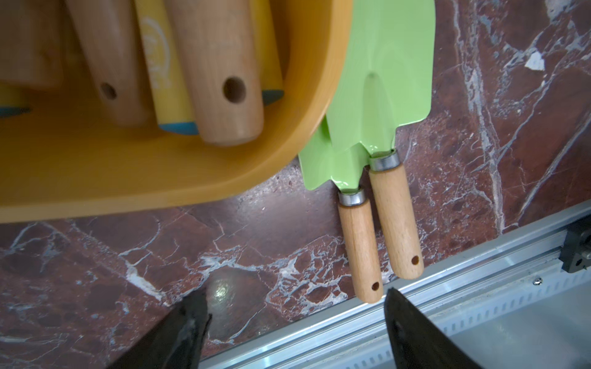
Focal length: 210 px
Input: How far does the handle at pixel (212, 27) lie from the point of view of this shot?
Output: 5.5 cm
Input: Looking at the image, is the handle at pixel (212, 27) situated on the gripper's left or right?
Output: left
